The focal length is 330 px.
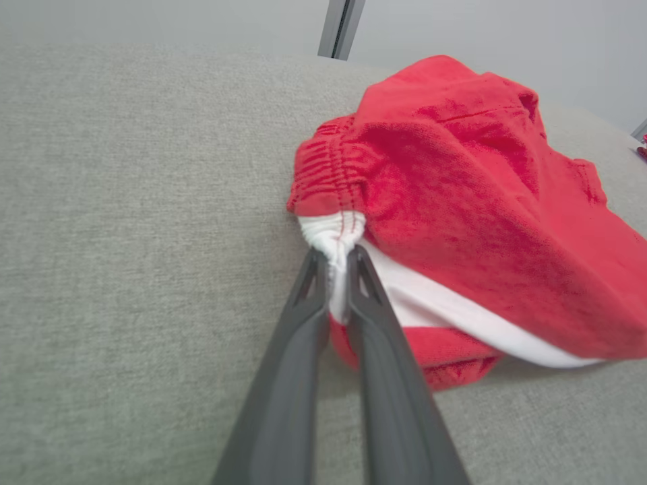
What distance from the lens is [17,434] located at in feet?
0.309

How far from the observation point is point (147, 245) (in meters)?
0.137

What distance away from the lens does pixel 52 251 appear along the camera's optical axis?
5.03 inches

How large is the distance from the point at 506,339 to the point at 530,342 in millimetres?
13

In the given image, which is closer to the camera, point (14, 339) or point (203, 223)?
point (14, 339)

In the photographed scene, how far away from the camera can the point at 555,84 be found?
76.6 cm

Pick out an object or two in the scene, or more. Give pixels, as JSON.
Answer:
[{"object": "white cloth", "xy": [336, 232]}]

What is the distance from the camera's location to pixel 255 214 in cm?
16.0

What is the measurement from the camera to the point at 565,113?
0.404m

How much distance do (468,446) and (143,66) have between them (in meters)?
0.285

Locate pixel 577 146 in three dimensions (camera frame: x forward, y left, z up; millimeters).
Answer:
(331, -273, 103)

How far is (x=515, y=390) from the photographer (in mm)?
136

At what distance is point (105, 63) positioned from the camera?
220mm

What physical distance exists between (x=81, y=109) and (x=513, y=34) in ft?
2.664

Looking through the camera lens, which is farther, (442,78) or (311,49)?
(311,49)

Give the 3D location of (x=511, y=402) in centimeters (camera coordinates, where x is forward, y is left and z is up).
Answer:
(13.3, -7.8, -6.6)

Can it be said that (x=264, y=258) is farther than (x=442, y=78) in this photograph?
No

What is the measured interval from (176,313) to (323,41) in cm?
64.5
